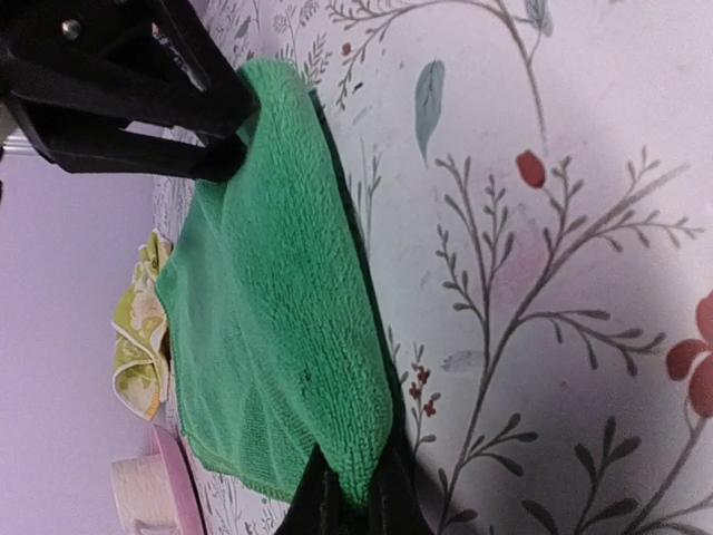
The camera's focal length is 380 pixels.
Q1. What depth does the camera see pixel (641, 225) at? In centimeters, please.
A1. 5.0

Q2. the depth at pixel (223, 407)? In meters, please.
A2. 0.169

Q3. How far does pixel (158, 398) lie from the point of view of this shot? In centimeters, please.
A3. 44.3

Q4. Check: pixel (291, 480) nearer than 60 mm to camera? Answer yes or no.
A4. no

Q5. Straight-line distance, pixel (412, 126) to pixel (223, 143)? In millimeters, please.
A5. 75

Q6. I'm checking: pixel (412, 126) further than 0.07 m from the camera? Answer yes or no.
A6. yes

